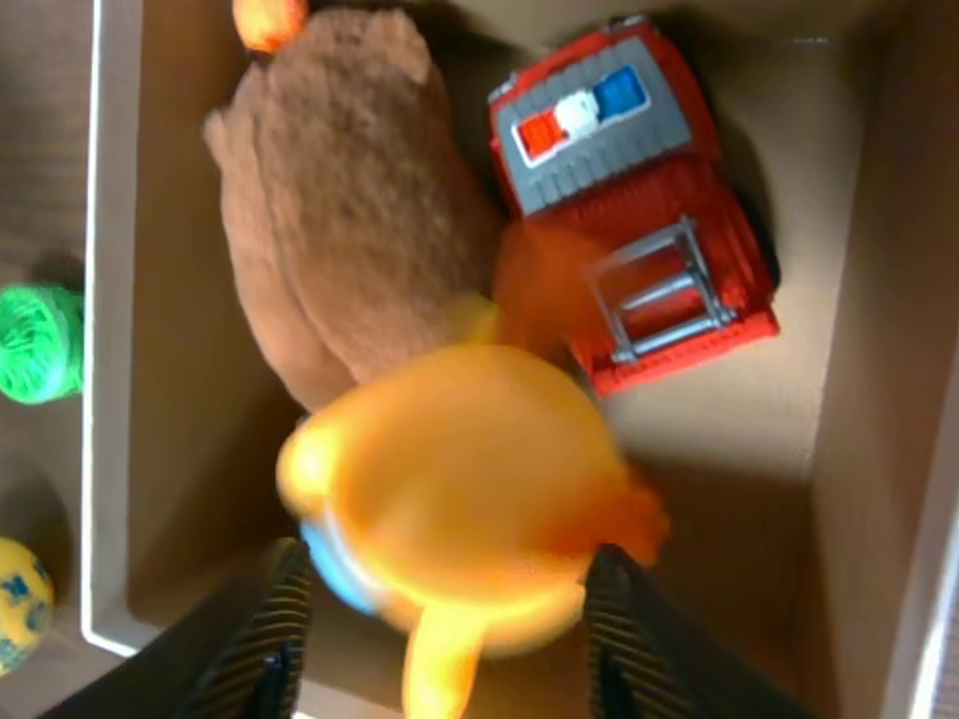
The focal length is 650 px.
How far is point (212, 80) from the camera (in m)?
0.180
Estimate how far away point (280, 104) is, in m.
0.154
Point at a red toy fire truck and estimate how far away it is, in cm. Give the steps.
Location: (608, 142)
Edges: (567, 47), (689, 364)
Apparent size = √((689 - 567)² + (364 - 47)²) = 340 px
Actual size ≈ 7.8 cm
Distance from the camera = focal length · actual size / apparent size = 650 · 7.8 / 340 = 14.9 cm
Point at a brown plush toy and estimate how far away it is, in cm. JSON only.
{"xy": [362, 220], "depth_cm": 14.6}
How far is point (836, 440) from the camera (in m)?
0.174
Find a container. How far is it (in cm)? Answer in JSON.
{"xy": [808, 442], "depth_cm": 19.7}
